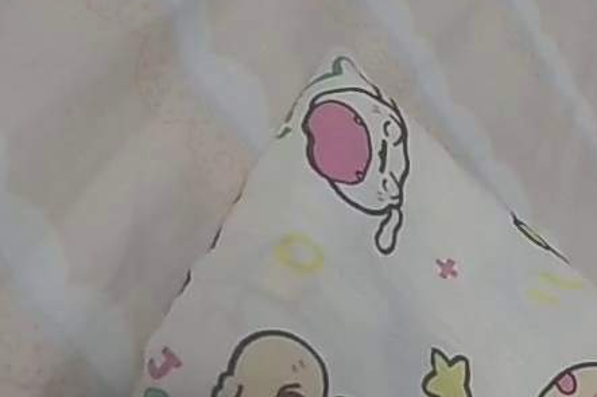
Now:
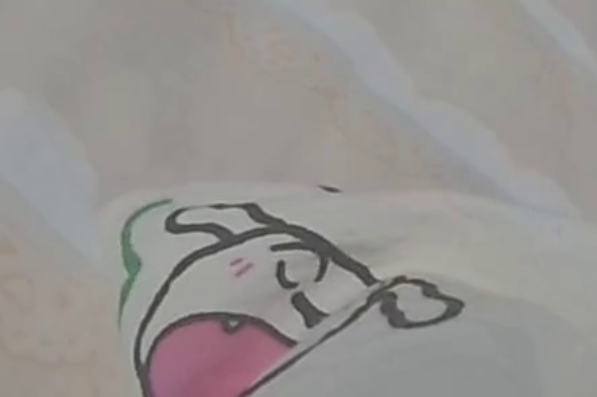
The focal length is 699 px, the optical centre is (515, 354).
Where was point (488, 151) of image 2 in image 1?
[481, 144]
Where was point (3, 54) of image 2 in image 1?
[235, 33]
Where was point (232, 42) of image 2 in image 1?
[353, 48]
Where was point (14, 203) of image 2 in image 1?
[232, 122]
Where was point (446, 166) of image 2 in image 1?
[453, 149]
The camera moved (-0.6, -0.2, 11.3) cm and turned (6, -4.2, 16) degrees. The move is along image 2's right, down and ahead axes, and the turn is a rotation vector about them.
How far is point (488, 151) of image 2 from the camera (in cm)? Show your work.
Same point in image 1: (481, 144)
Lens distortion: small
With the camera's turn undone = (481, 144) rotated by (-6, 4.2, -16) degrees = (487, 231)
Parallax in y = 231 - 151 = 80 px
Pixels from centre = 231 - 354 = -123 px
Depth = (focal length * move down - pixels from centre * move ahead) / parallax = (699 * (-0.2) - (-123) * 11.3) / 80 = (-139.8 - (-1389.9)) / 80 = 1250.1 / 80 = 15.6 cm
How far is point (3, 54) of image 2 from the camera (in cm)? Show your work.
Same point in image 1: (235, 33)
Lens distortion: too large to triangulate
Depth ~ 9.7 cm
